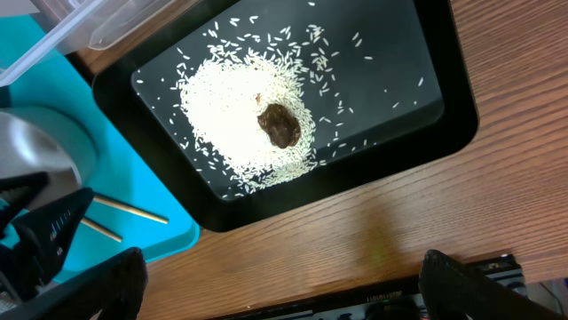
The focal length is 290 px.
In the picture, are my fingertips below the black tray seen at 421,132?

yep

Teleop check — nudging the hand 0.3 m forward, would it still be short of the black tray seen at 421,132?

nope

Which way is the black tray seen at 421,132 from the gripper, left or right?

right

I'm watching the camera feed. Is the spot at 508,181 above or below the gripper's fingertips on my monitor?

above

